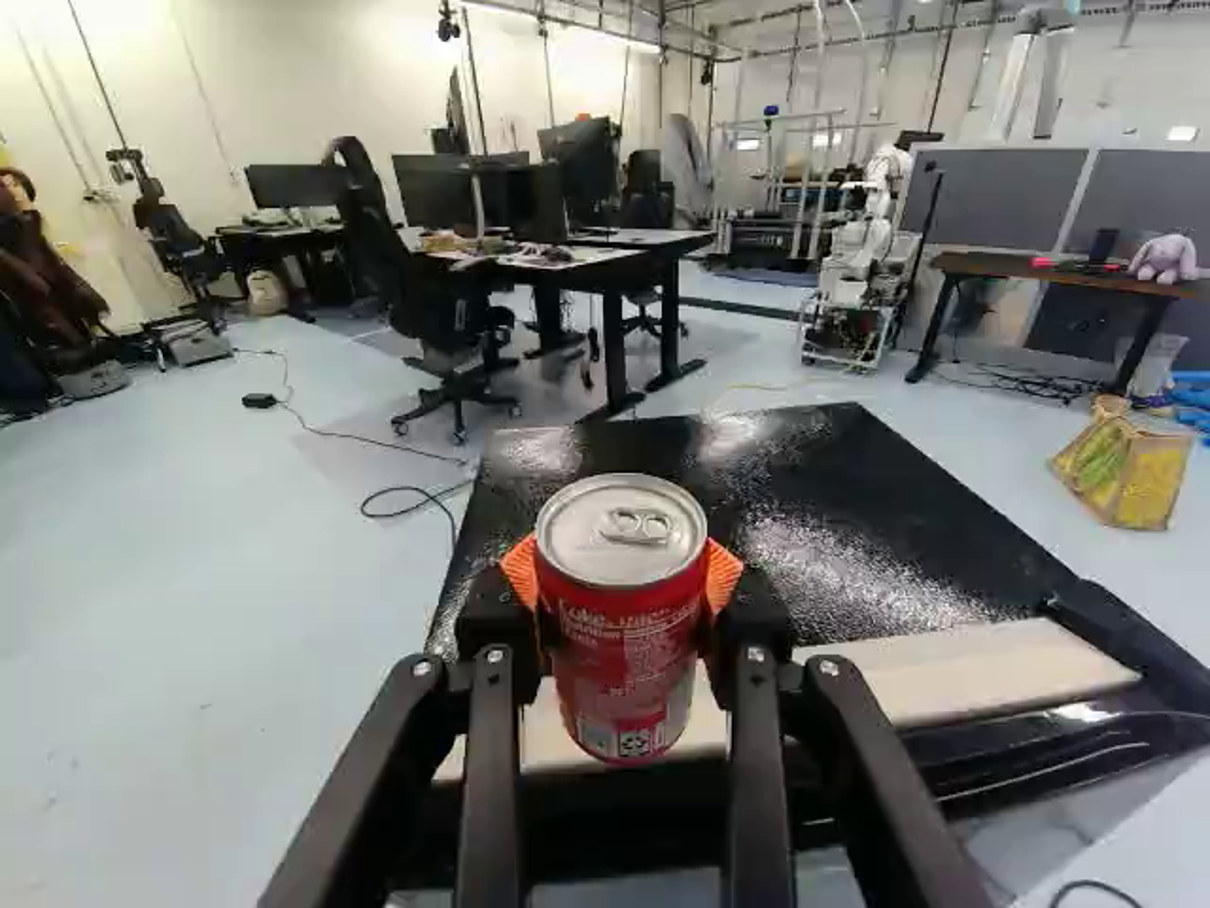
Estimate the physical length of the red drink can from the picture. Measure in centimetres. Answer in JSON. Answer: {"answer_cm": 11.2}
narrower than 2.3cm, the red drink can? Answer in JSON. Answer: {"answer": false}
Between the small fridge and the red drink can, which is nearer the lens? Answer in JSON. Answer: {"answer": "red drink can"}
